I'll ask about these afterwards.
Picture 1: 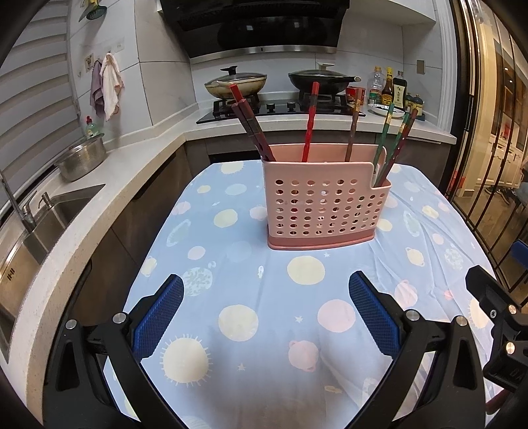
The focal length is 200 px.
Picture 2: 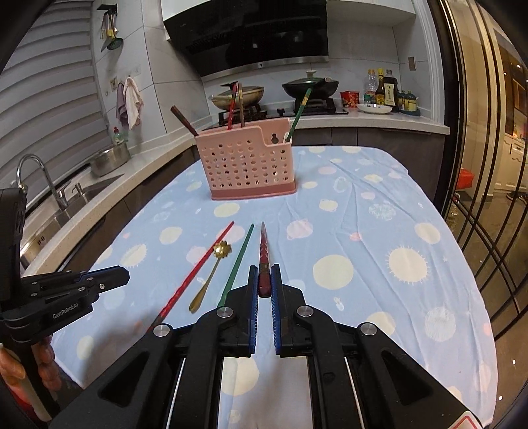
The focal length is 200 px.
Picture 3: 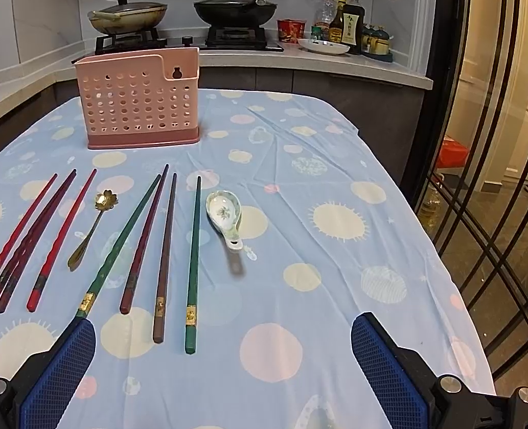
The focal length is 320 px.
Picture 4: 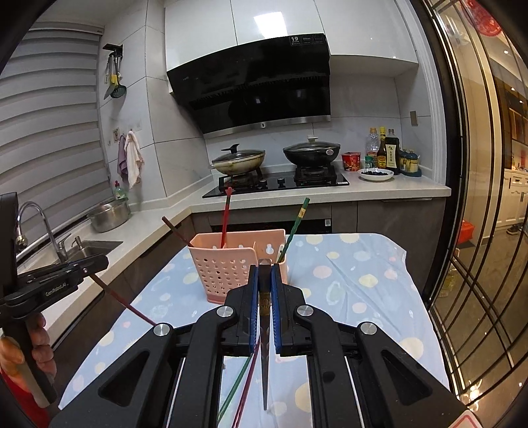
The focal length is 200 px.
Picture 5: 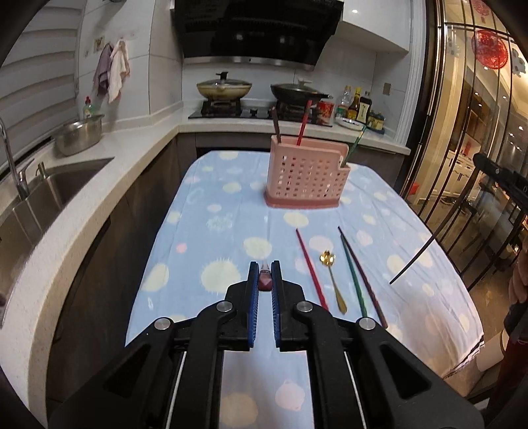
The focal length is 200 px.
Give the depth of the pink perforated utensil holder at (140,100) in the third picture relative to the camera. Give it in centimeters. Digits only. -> 42.2
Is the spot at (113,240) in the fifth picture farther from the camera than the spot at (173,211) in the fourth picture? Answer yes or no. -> No.
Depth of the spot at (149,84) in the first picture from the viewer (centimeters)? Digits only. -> 63.7
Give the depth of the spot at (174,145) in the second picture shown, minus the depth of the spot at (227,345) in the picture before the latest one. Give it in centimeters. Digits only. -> 81.2
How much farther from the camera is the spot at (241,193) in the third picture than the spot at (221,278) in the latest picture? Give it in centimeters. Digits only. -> 8.1
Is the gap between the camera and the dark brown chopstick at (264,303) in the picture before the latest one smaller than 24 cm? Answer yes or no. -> Yes.
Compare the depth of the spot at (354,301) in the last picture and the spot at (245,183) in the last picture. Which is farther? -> spot at (245,183) in the last picture
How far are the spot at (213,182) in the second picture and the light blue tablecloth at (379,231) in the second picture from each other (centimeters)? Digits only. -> 33.6
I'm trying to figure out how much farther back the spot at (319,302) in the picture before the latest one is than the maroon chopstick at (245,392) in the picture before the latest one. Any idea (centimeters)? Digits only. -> 16.3
